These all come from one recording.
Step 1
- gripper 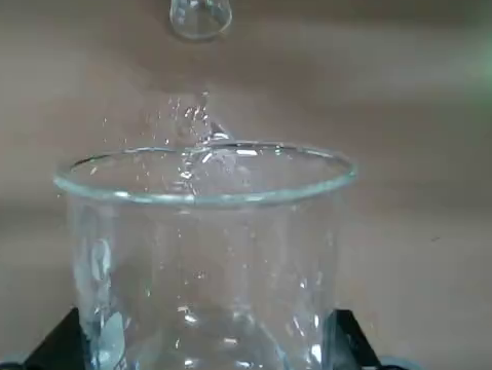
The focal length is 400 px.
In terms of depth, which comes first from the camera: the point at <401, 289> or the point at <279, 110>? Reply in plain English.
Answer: The nearer to the camera, of the point at <401, 289> and the point at <279, 110>, is the point at <401, 289>.
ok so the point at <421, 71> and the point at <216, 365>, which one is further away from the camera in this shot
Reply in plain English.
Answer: Between the point at <421, 71> and the point at <216, 365>, the more distant from the lens is the point at <421, 71>.
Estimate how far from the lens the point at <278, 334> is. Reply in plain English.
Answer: The estimated depth of the point at <278, 334> from the camera is 23.6 cm.
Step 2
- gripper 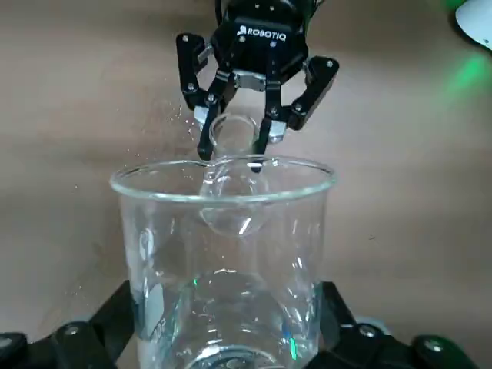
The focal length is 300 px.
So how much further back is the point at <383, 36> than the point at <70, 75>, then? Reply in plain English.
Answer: How much farther the point at <383, 36> is than the point at <70, 75> from the camera: 14.7 cm.
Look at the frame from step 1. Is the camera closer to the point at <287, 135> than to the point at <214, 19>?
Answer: Yes.
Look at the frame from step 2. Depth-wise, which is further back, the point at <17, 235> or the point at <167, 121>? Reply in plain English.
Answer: Between the point at <17, 235> and the point at <167, 121>, the greater distance from the camera belongs to the point at <167, 121>.
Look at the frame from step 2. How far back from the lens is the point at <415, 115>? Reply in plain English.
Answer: From the lens, the point at <415, 115> is about 51.4 cm away.
